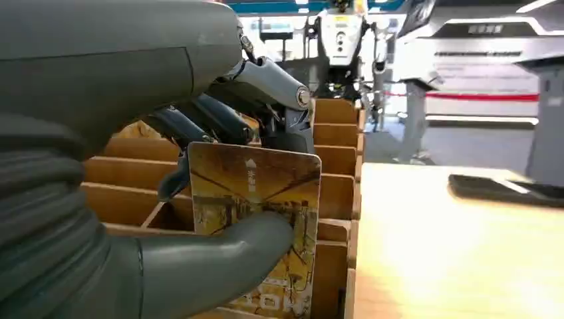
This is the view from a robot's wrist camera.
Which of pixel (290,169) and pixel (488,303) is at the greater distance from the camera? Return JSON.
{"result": "pixel (488,303)"}
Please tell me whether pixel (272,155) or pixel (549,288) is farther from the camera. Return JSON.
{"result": "pixel (549,288)"}
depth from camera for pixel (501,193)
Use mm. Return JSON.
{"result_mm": 372}
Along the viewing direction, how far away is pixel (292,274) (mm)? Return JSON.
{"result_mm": 122}
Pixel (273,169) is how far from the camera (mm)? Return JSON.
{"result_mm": 115}
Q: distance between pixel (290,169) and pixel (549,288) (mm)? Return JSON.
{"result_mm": 219}
